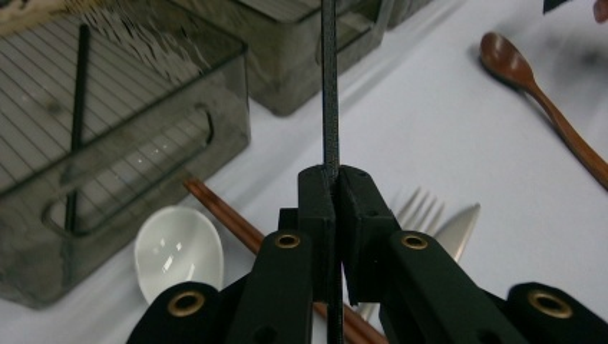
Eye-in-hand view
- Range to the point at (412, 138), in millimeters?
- About 238 mm.
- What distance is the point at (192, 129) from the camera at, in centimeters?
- About 22.3 cm.
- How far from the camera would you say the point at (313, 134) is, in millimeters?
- About 231 mm.
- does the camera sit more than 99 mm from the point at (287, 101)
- Yes.
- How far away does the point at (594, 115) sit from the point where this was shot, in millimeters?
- About 272 mm.
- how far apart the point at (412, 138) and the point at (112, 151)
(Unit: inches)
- About 7.8 in.
